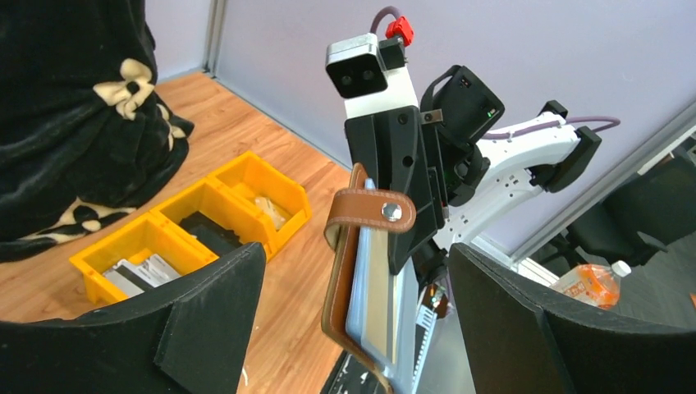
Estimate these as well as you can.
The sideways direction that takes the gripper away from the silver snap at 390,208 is left.
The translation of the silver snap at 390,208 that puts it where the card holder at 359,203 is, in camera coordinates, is 0.6 inches left, 0.1 inches up and 0.2 inches forward.
